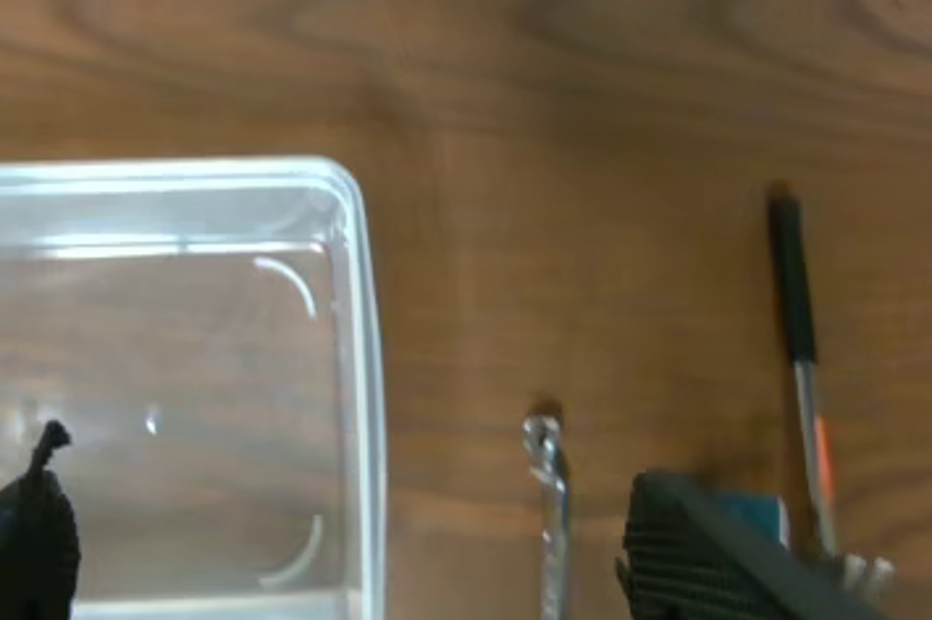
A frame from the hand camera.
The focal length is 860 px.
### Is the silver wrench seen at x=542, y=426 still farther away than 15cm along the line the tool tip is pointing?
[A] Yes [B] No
[A] Yes

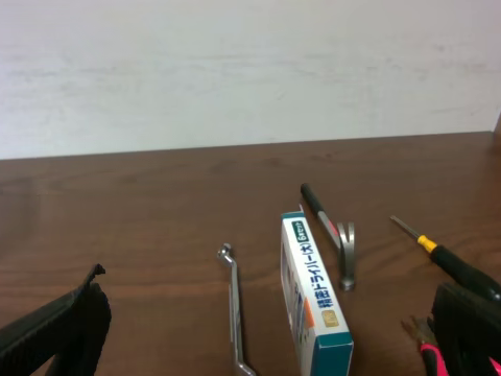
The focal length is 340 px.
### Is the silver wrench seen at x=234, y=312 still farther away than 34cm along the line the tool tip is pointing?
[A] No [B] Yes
[A] No

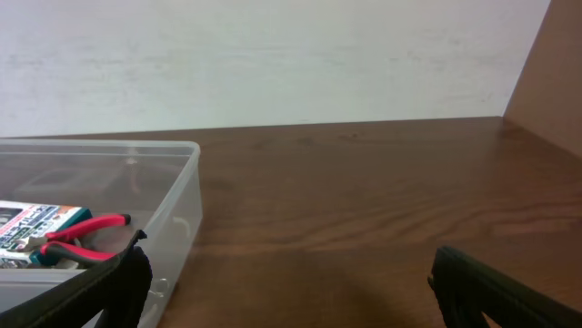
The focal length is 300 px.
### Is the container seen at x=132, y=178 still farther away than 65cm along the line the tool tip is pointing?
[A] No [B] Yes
[A] No

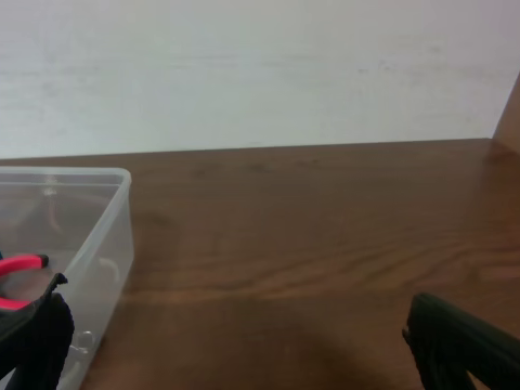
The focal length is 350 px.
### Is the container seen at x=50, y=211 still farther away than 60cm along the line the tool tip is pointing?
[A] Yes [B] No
[B] No

